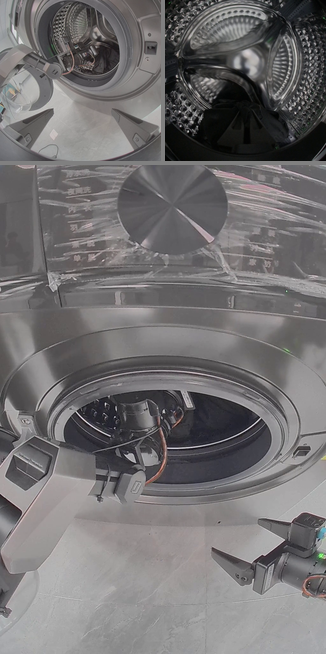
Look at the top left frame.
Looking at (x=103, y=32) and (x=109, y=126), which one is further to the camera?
(x=109, y=126)

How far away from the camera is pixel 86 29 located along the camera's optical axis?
31.3 cm

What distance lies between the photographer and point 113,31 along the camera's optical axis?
0.25m

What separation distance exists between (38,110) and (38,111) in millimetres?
19

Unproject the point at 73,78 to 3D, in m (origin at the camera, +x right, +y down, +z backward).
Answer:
(-0.036, -0.011, -0.313)

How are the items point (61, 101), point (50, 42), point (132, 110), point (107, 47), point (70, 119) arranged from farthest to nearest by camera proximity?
point (61, 101), point (70, 119), point (107, 47), point (50, 42), point (132, 110)

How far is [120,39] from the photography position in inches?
2.94

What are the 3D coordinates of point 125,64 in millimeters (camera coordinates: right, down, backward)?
(87, -31, -100)

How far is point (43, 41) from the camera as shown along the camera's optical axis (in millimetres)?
201

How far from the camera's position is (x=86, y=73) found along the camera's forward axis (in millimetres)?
322

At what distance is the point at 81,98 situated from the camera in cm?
38.3

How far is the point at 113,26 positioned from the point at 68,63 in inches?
6.77

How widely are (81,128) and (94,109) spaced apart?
0.19 meters

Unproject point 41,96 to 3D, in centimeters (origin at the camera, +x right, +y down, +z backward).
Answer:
(-25.4, 10.3, -35.4)

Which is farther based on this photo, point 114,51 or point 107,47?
point 107,47

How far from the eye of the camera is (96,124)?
39.5 cm

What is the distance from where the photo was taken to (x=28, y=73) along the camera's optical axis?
26.2cm

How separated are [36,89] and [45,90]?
0.05 metres

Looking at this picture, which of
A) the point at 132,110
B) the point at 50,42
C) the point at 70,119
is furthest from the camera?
the point at 70,119

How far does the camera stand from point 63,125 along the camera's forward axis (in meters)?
0.48

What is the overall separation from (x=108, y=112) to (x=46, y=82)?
0.42 m

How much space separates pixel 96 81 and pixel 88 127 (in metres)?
0.38

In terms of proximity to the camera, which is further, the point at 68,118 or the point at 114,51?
the point at 68,118
